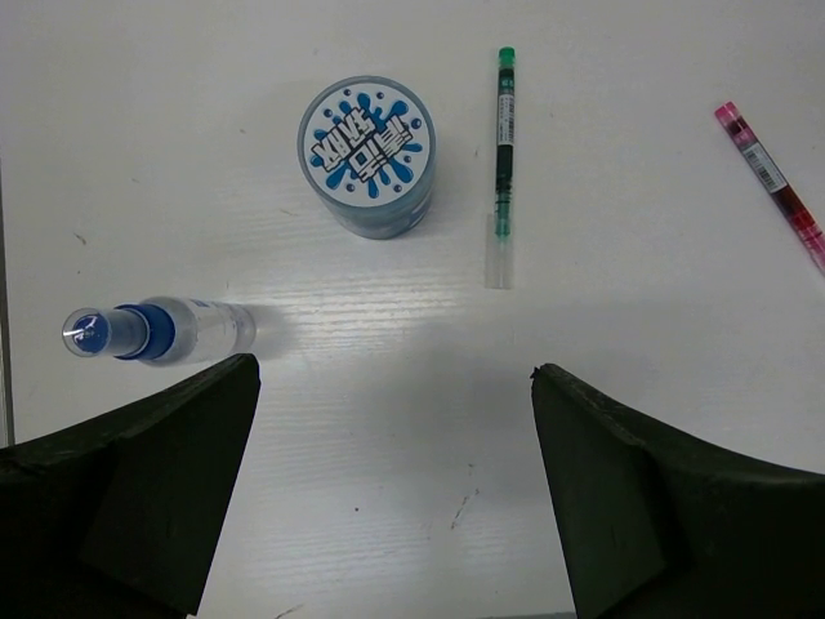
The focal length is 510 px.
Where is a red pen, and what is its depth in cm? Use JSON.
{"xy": [740, 132], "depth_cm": 29.2}
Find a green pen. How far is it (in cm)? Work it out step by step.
Location: (499, 226)
Endpoints: (498, 288), (502, 48)
Span in the image = √((502 - 498)² + (288 - 48)²) = 240 px
Actual span ≈ 14.1 cm
Distance from the camera = focal length × actual span / span in the image = 510 × 14.1 / 240 = 30.0 cm
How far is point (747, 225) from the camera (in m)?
0.29
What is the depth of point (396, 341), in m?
0.30
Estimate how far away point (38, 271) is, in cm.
30.2
